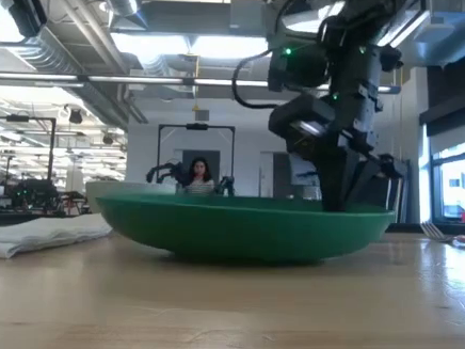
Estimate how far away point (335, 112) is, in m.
0.389
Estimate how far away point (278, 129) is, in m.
0.382
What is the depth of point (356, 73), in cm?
39.4
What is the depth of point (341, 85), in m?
0.396
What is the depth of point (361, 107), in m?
0.383
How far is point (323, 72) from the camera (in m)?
0.418
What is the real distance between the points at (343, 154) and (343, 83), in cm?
9.0
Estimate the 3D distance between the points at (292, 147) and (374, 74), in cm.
12.8
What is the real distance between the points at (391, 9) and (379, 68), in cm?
6.6
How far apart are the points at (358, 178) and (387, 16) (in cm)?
18.9
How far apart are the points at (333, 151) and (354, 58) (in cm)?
11.9
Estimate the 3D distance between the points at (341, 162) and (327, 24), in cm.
16.4
